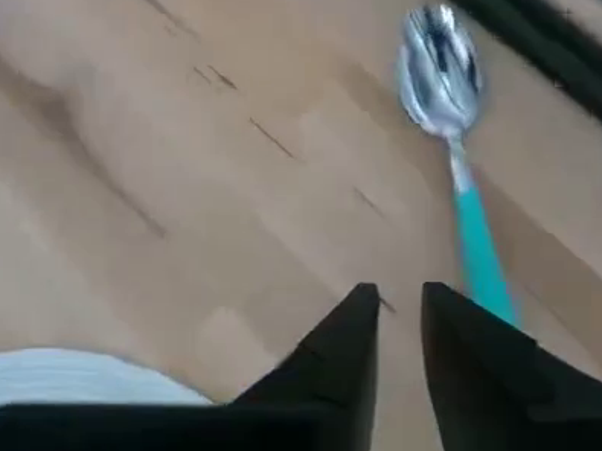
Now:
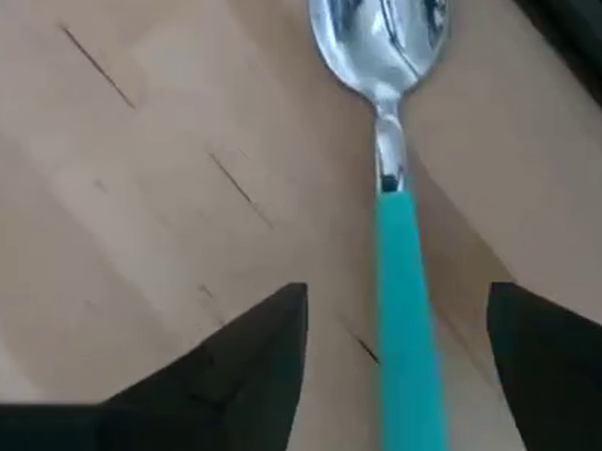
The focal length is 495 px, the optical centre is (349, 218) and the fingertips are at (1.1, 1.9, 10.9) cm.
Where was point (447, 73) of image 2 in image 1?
[489, 117]
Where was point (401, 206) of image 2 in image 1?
[472, 201]
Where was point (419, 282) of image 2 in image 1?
[491, 245]
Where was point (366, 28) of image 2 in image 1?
[435, 98]
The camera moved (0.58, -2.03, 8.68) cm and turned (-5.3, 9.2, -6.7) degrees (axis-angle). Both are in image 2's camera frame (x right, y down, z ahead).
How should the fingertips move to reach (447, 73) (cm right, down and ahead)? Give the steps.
In image 1: (489, 117)
Lens distortion: small
With the camera's turn undone = (489, 117) rotated by (5.3, -9.2, 6.7) degrees = (422, 85)
Disparity in x = 422 - 447 = -25 px
Pixels from centre = 422 - 349 = 73 px
Depth = (focal length * move right - pixels from centre * move ahead) / disparity = (495 * 0.58 - 73 * 8.68) / (-25) = (287.1 - 633.64) / (-25) = -346.54 / (-25) = 13.9 cm
Right of the camera = (x - centre x) * depth / focal length = (447 - 349) * 13.9 / 495 = 2.8 cm
Down from the camera = (y - centre y) * depth / focal length = (73 - 218) * 13.9 / 495 = -4.1 cm
Offset = (right, down, depth) - fingertips = (2.8, -4.1, 13.9) - (1.1, 1.9, 10.9) = (1.7, -6.0, 3.0) cm
Is that point where the fingertips would close? no
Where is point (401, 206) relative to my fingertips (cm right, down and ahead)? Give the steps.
In image 1: (472, 201)
Lens distortion: small
With the camera's turn undone = (472, 201) rotated by (5.3, -9.2, 6.7) degrees = (395, 166)
Disparity in y = 166 - 206 = -40 px
Pixels from centre = 166 - 218 = -52 px
Depth = (focal length * move down - pixels from centre * move ahead) / disparity = (495 * (-2.03) - (-52) * 8.68) / (-40) = (-1004.85 - (-451.36)) / (-40) = -553.49 / (-40) = 13.8 cm
Right of the camera = (x - centre x) * depth / focal length = (401 - 349) * 13.8 / 495 = 1.4 cm
Down from the camera = (y - centre y) * depth / focal length = (206 - 218) * 13.8 / 495 = -0.3 cm
Offset = (right, down, depth) - fingertips = (1.4, -0.3, 13.8) - (1.1, 1.9, 10.9) = (0.3, -2.2, 2.9) cm
Is that point where the fingertips would close? no
